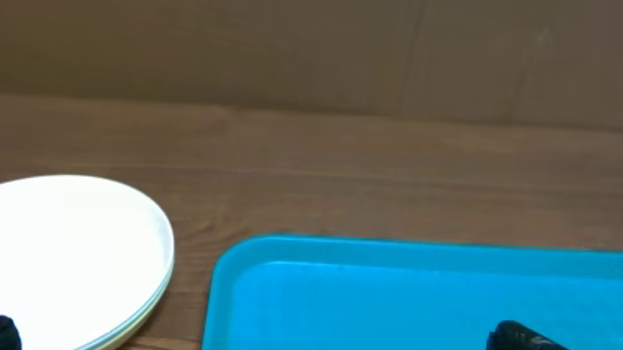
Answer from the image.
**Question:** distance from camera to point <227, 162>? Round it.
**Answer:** Its depth is about 49 cm.

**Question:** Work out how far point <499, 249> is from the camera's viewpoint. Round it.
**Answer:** Close to 39 cm.

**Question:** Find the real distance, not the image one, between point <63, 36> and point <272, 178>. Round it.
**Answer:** It comes to 34 cm.

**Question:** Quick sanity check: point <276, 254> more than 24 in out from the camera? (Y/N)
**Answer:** N.

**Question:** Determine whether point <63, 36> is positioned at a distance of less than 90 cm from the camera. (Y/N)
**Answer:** Y.

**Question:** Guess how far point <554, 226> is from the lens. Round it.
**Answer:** That's 45 cm.

